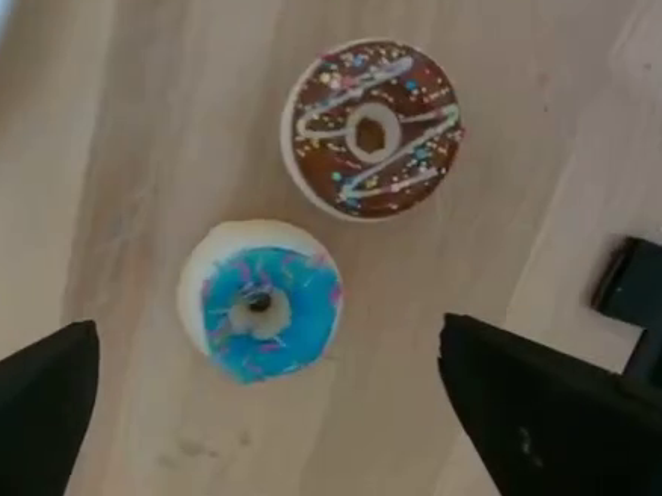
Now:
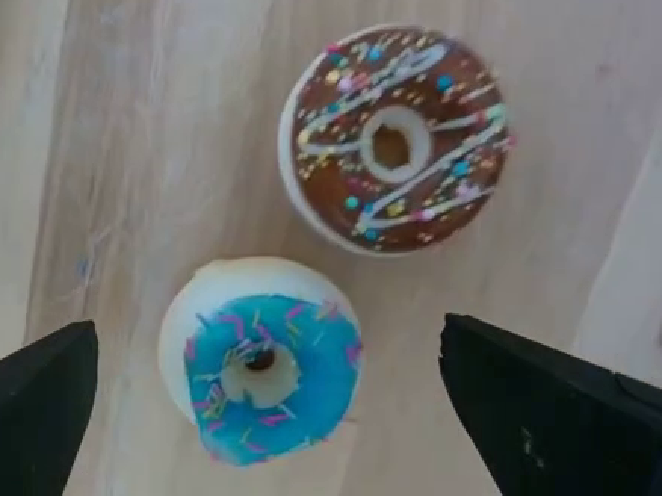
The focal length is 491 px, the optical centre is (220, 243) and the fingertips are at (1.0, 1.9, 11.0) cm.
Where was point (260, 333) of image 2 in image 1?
[261, 277]
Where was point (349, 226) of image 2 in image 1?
[334, 195]
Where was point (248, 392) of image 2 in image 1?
[249, 327]
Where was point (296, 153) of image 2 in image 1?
[295, 136]
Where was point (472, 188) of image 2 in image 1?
[430, 169]
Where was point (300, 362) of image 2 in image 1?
[291, 302]
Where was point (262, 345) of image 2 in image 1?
[262, 288]
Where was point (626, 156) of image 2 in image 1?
[557, 150]
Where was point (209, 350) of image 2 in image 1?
[221, 288]
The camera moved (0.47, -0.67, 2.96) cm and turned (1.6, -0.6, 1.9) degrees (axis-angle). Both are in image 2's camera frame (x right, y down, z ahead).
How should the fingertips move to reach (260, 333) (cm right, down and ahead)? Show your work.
In image 1: (261, 277)
Lens distortion: small
Corrected for the turn = (261, 277) rotated by (-1.6, 0.6, -1.9) degrees = (268, 289)
Shift in y = 289 - 333 = -44 px
Pixels from centre = 289 - 243 = 46 px
Depth = (focal length × move down - pixels from centre × move ahead) / shift = (491 × (-0.67) - 46 × 2.96) / (-44) = (-328.97 - 136.16) / (-44) = -465.13 / (-44) = 10.6 cm
Right of the camera = (x - centre x) × depth / focal length = (260 - 220) × 10.6 / 491 = 0.9 cm
Down from the camera = (y - centre y) × depth / focal length = (333 - 243) × 10.6 / 491 = 1.9 cm
From the fingertips = (right, down, depth) - fingertips = (0.9, 1.9, 10.6) - (1.0, 1.9, 11.0) = (-0.1, 0.0, -0.4) cm
Between the fingers? yes
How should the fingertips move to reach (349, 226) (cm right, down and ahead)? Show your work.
In image 1: (334, 195)
Lens distortion: small
Corrected for the turn = (334, 195) rotated by (-1.6, 0.6, -1.9) degrees = (338, 205)
Shift in y = 205 - 226 = -21 px
Pixels from centre = 205 - 243 = -38 px
Depth = (focal length × move down - pixels from centre × move ahead) / shift = (491 × (-0.67) - (-38) × 2.96) / (-21) = (-328.97 - (-112.48)) / (-21) = -216.49 / (-21) = 10.3 cm
Right of the camera = (x - centre x) × depth / focal length = (349 - 220) × 10.3 / 491 = 2.7 cm
Down from the camera = (y - centre y) × depth / focal length = (226 - 243) × 10.3 / 491 = -0.4 cm
From the fingertips = (right, down, depth) - fingertips = (2.7, -0.4, 10.3) - (1.0, 1.9, 11.0) = (1.7, -2.3, -0.7) cm
Between the fingers? no
